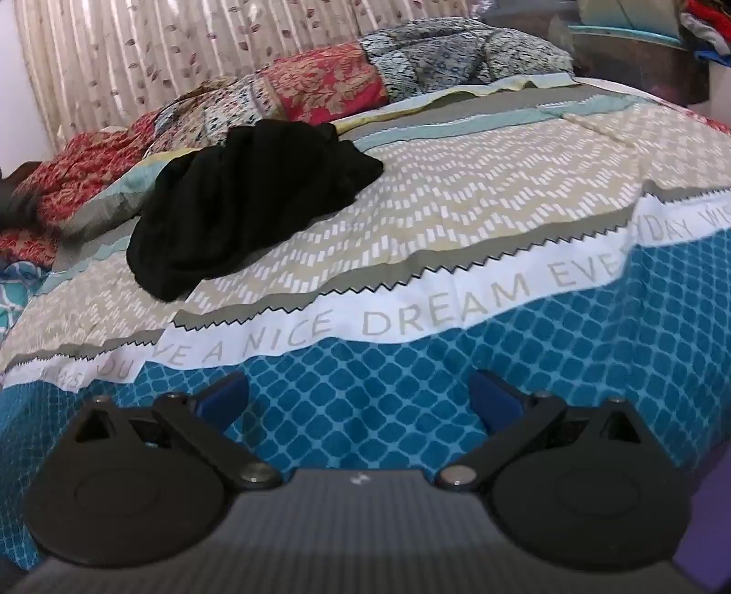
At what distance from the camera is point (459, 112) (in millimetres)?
516

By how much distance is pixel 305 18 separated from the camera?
1001mm

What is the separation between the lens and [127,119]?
1.089 m

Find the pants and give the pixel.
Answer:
[247, 201]

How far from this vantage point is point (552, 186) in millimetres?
246

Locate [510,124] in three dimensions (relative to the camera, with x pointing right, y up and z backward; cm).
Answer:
(21.1, 24.0, -40.4)

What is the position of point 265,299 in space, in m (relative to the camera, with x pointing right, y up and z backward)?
(-0.070, -0.002, -0.247)

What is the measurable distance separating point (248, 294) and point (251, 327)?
0.044 meters

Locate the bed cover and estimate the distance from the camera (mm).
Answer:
[457,220], 251 mm

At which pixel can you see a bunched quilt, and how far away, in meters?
[320, 87], 0.661 meters

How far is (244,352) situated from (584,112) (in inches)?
21.20

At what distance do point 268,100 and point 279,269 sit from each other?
0.578 meters

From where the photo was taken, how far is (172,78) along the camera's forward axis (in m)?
1.035

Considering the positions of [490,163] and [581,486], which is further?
[490,163]

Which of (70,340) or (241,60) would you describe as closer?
(70,340)

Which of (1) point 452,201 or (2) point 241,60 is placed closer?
(1) point 452,201

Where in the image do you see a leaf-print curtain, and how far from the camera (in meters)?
(160, 46), 0.930 meters

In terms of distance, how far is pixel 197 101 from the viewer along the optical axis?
849mm

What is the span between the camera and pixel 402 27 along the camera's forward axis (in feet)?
2.393

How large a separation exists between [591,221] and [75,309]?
64.0 centimetres

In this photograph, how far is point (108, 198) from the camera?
71.2 centimetres
